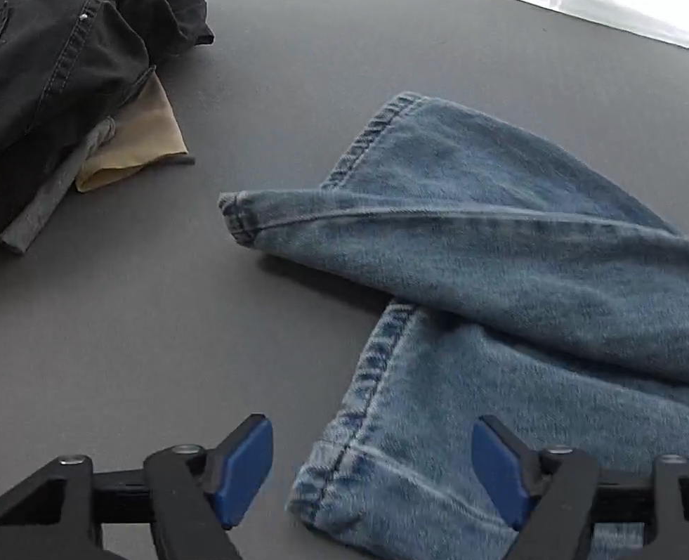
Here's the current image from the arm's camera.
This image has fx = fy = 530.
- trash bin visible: NO
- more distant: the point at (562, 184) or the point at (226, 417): The point at (562, 184)
